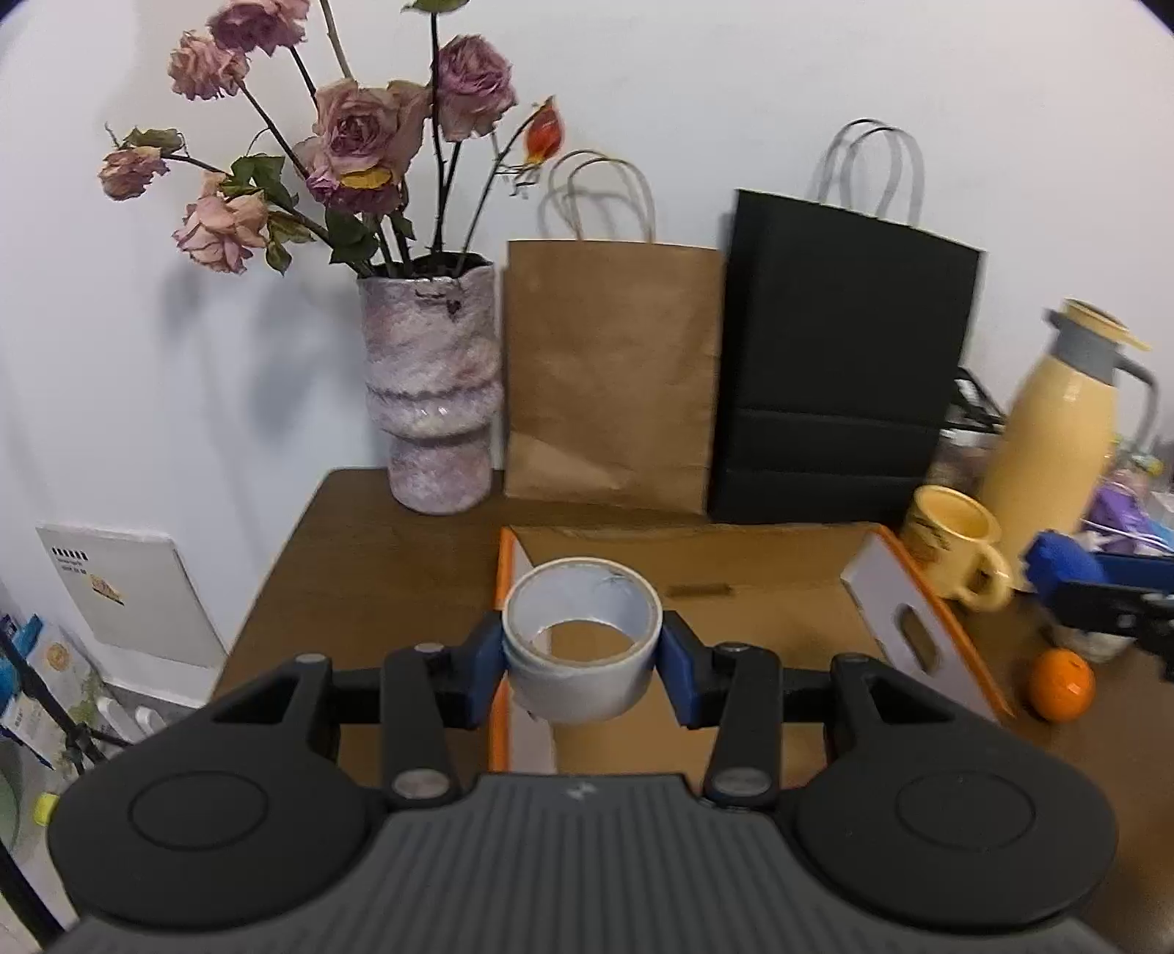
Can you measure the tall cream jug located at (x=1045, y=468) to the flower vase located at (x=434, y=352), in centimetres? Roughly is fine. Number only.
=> 60
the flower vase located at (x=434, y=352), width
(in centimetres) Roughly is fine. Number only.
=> 13
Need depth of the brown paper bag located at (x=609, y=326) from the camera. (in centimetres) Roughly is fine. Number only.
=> 49
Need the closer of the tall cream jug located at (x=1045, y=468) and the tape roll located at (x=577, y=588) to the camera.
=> tape roll
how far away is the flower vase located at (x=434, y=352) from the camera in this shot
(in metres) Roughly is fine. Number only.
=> 0.44
